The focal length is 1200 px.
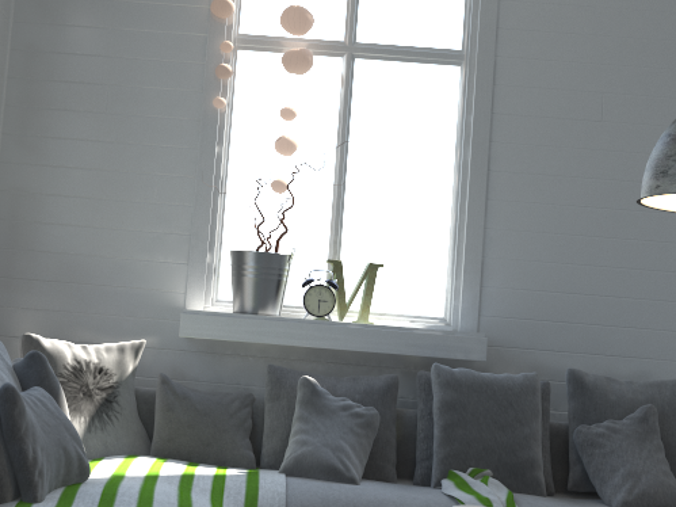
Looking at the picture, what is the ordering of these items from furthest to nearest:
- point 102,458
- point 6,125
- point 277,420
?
point 6,125 → point 277,420 → point 102,458

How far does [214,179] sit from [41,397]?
2.08 metres

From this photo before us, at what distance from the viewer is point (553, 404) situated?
618 centimetres

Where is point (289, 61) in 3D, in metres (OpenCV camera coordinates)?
(-0.25, -0.96, 6.01)

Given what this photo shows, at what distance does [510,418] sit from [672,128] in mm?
2710

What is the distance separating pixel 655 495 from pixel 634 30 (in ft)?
7.91

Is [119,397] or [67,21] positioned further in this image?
[67,21]

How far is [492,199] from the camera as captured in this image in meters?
6.21

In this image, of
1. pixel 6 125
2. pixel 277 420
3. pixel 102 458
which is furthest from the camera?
pixel 6 125

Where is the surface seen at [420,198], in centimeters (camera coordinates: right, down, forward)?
(42, -28, 626)

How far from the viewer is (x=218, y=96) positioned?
6.13m

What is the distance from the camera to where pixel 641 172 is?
6266 mm

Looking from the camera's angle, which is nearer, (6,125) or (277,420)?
(277,420)

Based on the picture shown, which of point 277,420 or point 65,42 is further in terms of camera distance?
point 65,42

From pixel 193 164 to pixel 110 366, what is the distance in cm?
119

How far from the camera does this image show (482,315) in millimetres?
6177

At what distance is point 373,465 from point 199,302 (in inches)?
48.8

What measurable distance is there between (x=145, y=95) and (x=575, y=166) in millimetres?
2227

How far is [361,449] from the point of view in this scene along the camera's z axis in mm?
5371

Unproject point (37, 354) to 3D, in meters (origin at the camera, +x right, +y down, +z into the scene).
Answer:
(-1.15, 0.39, 4.53)

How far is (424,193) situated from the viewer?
6262 mm

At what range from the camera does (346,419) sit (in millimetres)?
5430

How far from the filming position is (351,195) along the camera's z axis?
623 cm
